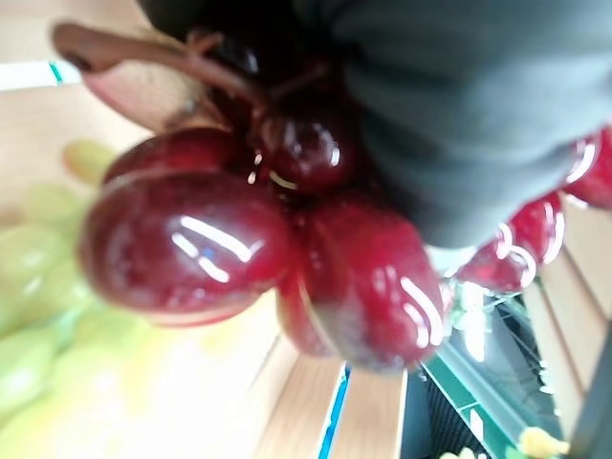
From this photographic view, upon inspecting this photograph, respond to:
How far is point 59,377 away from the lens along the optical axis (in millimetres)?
105

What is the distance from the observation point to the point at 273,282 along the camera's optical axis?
0.067m

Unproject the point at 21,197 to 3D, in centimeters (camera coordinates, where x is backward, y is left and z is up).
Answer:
(-13.1, 12.8, 2.1)

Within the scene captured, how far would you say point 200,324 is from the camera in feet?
0.215

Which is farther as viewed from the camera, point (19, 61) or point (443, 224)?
point (19, 61)

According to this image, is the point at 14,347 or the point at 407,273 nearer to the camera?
the point at 407,273

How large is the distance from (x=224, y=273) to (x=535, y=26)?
0.197 ft

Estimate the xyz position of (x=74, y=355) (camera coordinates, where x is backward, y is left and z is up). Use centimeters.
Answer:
(-10.9, 8.7, -4.0)

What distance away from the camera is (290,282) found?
7.3cm

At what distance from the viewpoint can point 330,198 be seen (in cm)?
6.9

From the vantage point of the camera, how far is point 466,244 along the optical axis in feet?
0.231

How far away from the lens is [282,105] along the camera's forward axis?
65mm

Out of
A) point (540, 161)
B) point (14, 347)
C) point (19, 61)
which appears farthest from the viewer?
point (19, 61)

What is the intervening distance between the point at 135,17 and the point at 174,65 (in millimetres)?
103

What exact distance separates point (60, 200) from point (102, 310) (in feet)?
0.187

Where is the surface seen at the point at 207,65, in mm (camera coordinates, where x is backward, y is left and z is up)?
(-64, 22, 38)

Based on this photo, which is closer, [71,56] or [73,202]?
[71,56]

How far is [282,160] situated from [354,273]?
1.14 inches

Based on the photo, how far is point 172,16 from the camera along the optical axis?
0.235 ft

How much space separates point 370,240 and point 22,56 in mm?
167

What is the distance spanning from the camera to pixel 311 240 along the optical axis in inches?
2.64

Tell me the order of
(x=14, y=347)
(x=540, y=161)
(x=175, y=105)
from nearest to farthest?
(x=540, y=161) → (x=175, y=105) → (x=14, y=347)

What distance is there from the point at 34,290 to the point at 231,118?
100 millimetres
